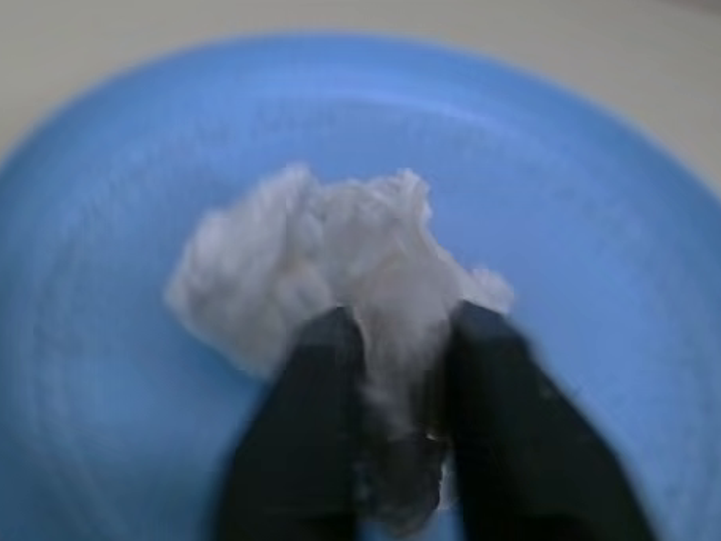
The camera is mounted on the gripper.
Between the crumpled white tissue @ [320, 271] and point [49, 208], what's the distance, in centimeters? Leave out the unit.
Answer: 8.5
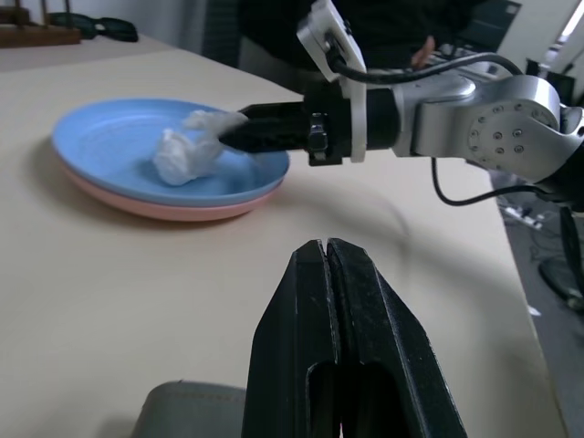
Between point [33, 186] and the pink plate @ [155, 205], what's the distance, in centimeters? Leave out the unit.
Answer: 10.2
